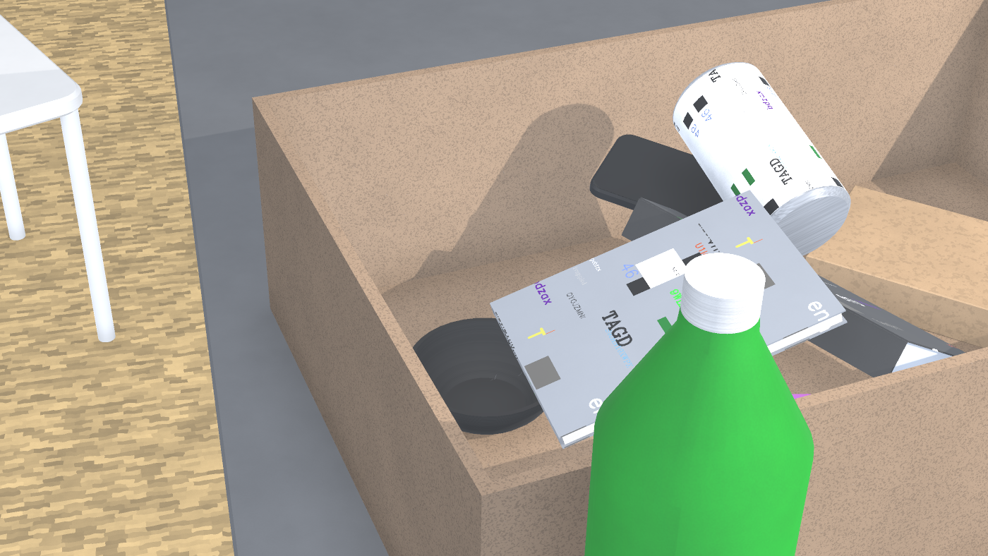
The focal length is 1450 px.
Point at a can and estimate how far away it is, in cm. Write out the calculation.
Location: (760, 152)
Opposite edges: (698, 76), (821, 245)
Size in the image = √((821 - 698)² + (245 - 76)²) = 209 px
True size ≈ 13.4 cm
Distance from the camera = focal length · true size / size in the image = 1450 · 13.4 / 209 = 93.0 cm
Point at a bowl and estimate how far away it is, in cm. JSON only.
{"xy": [478, 376], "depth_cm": 97.0}
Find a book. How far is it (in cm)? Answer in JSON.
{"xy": [640, 300], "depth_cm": 83.9}
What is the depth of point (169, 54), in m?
3.296
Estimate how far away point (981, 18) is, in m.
1.146
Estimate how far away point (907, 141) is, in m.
1.189
